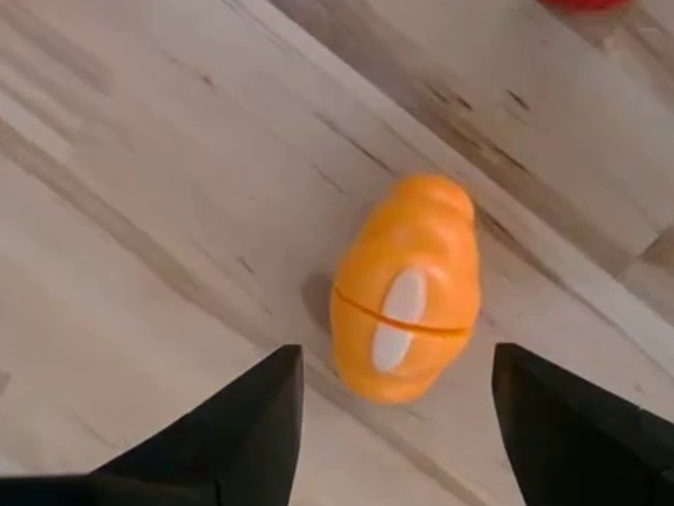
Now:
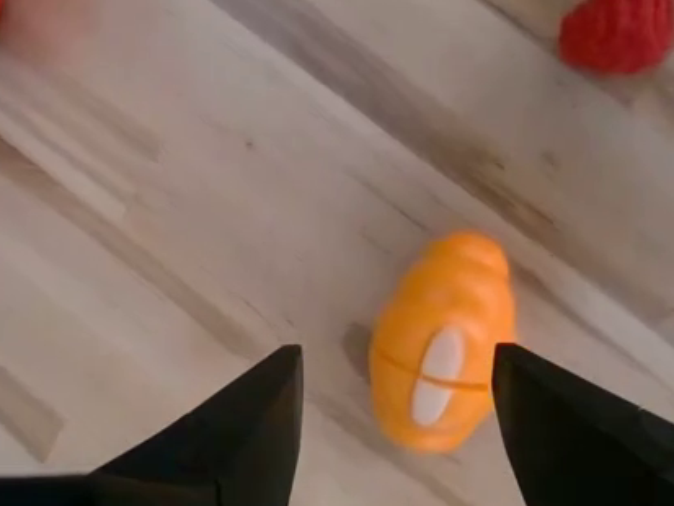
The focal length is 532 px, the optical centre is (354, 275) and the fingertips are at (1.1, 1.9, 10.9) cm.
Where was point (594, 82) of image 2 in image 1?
[564, 18]
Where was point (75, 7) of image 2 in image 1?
out of view
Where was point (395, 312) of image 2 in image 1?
[357, 256]
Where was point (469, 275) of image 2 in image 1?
[433, 218]
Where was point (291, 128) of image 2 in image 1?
[251, 62]
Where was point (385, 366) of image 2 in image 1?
[345, 309]
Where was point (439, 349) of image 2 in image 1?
[402, 292]
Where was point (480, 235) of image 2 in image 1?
[445, 178]
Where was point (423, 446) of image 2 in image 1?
[384, 396]
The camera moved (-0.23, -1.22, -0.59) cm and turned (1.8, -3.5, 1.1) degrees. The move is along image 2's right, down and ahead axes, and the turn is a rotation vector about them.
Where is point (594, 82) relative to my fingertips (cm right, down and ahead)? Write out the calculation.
Same point in image 1: (564, 18)
Lens distortion: small
Corrected for the turn = (564, 18) rotated by (-1.8, 3.5, -1.1) degrees = (594, 28)
Parallax in y = 28 - 82 = -54 px
Pixels from centre = 28 - 275 = -247 px
Depth = (focal length * move down - pixels from centre * move ahead) / parallax = (532 * (-1.22) - (-247) * (-0.59)) / (-54) = (-649.04 - 145.73) / (-54) = -794.77 / (-54) = 14.7 cm
Right of the camera = (x - centre x) * depth / focal length = (594 - 354) * 14.7 / 532 = 6.6 cm
Down from the camera = (y - centre y) * depth / focal length = (82 - 275) * 14.7 / 532 = -5.3 cm
From the fingertips = (right, down, depth) - fingertips = (6.6, -5.3, 14.7) - (1.1, 1.9, 10.9) = (5.5, -7.2, 3.8) cm
Is that point where the fingertips would close? no
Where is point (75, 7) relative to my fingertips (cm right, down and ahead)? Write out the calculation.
Same point in image 1: out of view, so can't triangulate
Depth by eye: about 18.1 cm
Right of the camera: about -9.6 cm
Down from the camera: about -9.3 cm
From the fingertips = (right, down, depth) - fingertips = (-9.6, -9.3, 18.1) - (1.1, 1.9, 10.9) = (-10.7, -11.2, 7.2) cm
Is that point where the fingertips would close? no
